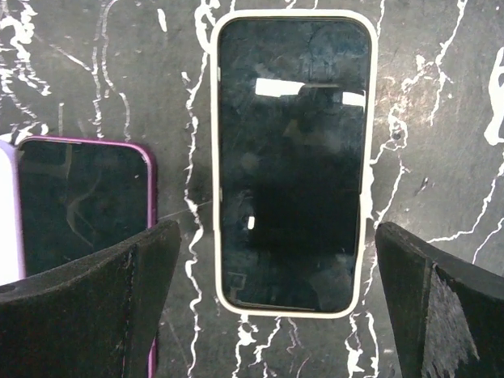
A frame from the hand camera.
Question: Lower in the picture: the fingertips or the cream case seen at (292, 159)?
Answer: the fingertips

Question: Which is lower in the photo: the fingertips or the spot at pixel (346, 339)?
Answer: the spot at pixel (346, 339)

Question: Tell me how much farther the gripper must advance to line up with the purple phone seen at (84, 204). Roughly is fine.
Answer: 3 centimeters

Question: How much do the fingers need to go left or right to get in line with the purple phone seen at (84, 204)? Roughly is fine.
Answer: left by 10 centimeters

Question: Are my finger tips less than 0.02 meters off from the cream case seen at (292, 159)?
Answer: nope

